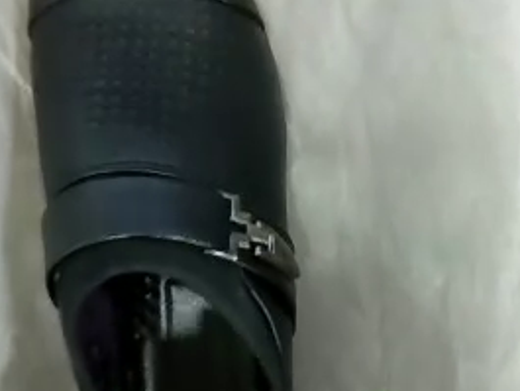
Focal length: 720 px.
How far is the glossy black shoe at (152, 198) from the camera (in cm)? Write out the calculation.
Actual span ≈ 7.5 cm
Opposite edges: (47, 207), (284, 187)
Span in the image = √((284 - 47)² + (207 - 187)²) = 238 px
Depth = focal length × actual span / span in the image = 720 × 7.5 / 238 = 22.7 cm
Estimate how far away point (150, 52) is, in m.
0.216
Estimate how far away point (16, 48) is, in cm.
28.9
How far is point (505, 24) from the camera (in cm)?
15.5
